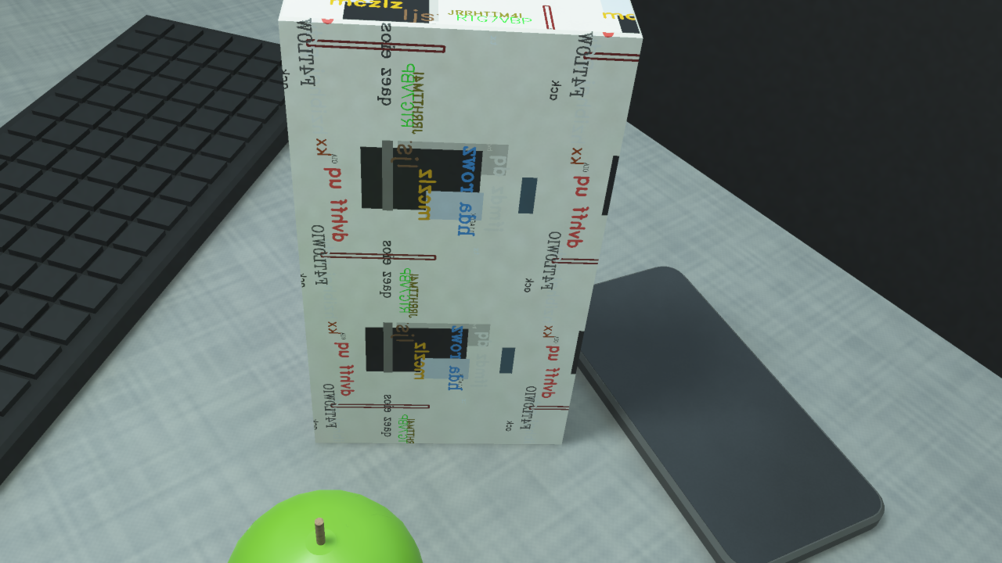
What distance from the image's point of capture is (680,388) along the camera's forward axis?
1.257ft

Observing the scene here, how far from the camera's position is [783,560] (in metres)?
0.328

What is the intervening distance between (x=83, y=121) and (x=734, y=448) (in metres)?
0.355

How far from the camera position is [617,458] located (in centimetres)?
36.4

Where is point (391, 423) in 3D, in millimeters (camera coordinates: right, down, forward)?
(-42, 54, 352)

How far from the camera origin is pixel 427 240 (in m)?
0.292

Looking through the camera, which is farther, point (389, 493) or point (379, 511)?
point (389, 493)

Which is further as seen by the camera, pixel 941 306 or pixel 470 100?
pixel 941 306

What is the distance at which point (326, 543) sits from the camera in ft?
0.865

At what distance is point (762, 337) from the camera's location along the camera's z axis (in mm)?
421

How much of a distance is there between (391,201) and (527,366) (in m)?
0.087

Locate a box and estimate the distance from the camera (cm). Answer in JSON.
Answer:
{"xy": [451, 207], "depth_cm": 28.3}

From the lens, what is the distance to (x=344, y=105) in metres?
0.257

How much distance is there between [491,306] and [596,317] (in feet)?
0.354

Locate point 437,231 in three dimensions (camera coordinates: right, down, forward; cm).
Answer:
(-2.0, -1.6, 28.9)

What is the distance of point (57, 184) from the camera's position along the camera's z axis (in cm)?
43.4

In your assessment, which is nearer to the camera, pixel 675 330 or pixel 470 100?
pixel 470 100

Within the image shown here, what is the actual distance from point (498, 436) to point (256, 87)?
0.859ft
